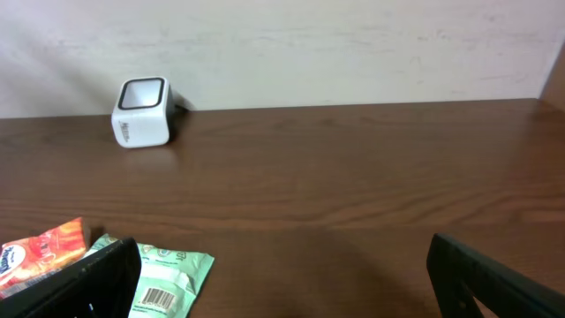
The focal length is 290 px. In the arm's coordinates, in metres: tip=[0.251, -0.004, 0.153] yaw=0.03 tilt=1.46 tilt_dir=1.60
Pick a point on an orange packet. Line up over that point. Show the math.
Orange packet: pixel (36, 255)
Where the gripper would land: below the image
Error right in the image ≈ -0.239 m
Error up in the image ≈ 0.118 m
Image right, in the arm's axes = (cos(yaw), sin(yaw)) = (cos(0.03), sin(0.03)) = (1.000, 0.030)
Image up, in the arm's axes = (-sin(yaw), cos(yaw)) = (-0.030, 1.000)
Move = error right × image right + error up × image up = -0.239 × (1.000, 0.030) + 0.118 × (-0.030, 1.000) = (-0.243, 0.111) m
New position = tip + move = (0.251, -0.004) + (-0.243, 0.111) = (0.008, 0.107) m
Length of the move = √((-0.243)² + 0.111²) = 0.267 m
Lined up before the move (within 0.02 m)? 0.267 ≥ 0.02, so no
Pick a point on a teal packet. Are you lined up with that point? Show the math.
Teal packet: pixel (175, 269)
Where the gripper would land: below the image
Error right in the image ≈ -0.102 m
Error up in the image ≈ 0.102 m
Image right, in the arm's axes = (cos(yaw), sin(yaw)) = (cos(0.03), sin(0.03)) = (1.000, 0.030)
Image up, in the arm's axes = (-sin(yaw), cos(yaw)) = (-0.030, 1.000)
Move = error right × image right + error up × image up = -0.102 × (1.000, 0.030) + 0.102 × (-0.030, 1.000) = (-0.105, 0.099) m
New position = tip + move = (0.251, -0.004) + (-0.105, 0.099) = (0.146, 0.095) m
Length of the move = √((-0.105)² + 0.099²) = 0.144 m
Lined up (within 0.02 m)? 0.144 ≥ 0.02, so no
